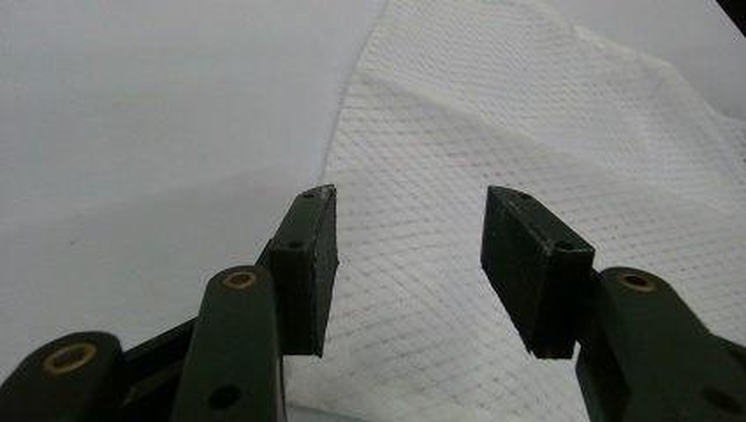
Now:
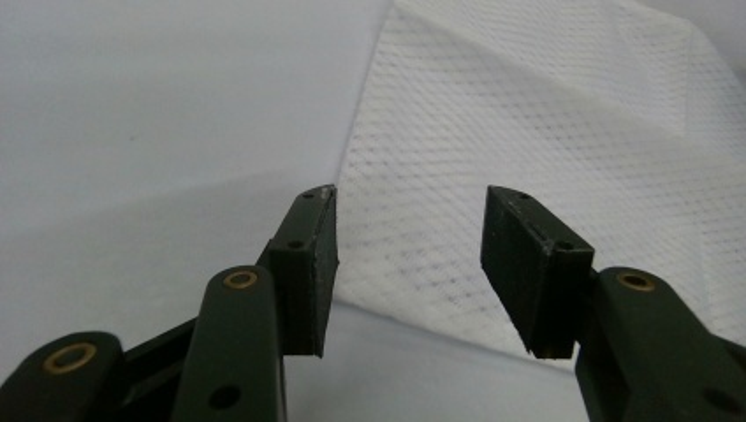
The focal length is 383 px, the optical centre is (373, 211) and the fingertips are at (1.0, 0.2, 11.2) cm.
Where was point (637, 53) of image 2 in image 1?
[614, 98]
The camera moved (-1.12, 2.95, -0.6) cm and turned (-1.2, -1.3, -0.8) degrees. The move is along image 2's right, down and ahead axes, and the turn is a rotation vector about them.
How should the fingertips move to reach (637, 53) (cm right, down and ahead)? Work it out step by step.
Same point in image 1: (614, 98)
Lens distortion: small
Without the rotation = (614, 98) rotated by (1.2, 1.3, 0.8) degrees = (630, 91)
Parallax in y = 91 - 53 = 38 px
Pixels from centre = 91 - 211 = -120 px
Depth = (focal length * move down - pixels from centre * move ahead) / parallax = (383 * 2.95 - (-120) * (-0.6)) / 38 = (1129.85 - 72) / 38 = 1057.85 / 38 = 27.8 cm
Right of the camera ~ 19.4 cm
Down from the camera ~ -11.6 cm
From the fingertips = (right, down, depth) - fingertips = (19.4, -11.6, 27.8) - (1.0, 0.2, 11.2) = (18.4, -11.8, 16.6) cm
Would the fingertips close on that exact spot? no
